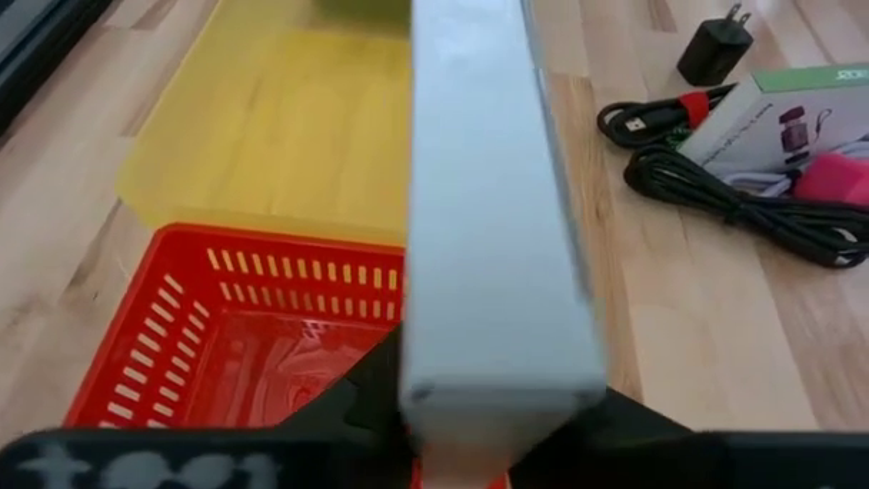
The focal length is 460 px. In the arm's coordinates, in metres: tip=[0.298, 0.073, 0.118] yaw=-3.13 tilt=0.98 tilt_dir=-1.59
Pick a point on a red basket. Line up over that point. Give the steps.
Red basket: at (255, 313)
Spot straight below the gripper: (457, 342)
Error right in the picture ≈ -0.087 m
Error up in the picture ≈ 0.069 m
Picture right, in the arm's axes = (cos(yaw), sin(yaw)) = (cos(-3.13), sin(-3.13)) = (-1.000, -0.012)
Picture up, in the arm's axes = (-sin(yaw), cos(yaw)) = (0.012, -1.000)
Move = error right * picture right + error up * picture up = -0.087 * (-1.000, -0.012) + 0.069 * (0.012, -1.000) = (0.088, -0.068) m
Target = tip + move = (0.298, 0.073) + (0.088, -0.068) = (0.386, 0.005) m
Distance to move = sqrt(0.088^2 + (-0.068)^2) = 0.111 m
Lined up already (within 0.02 m)? 0.111 >= 0.02, so no
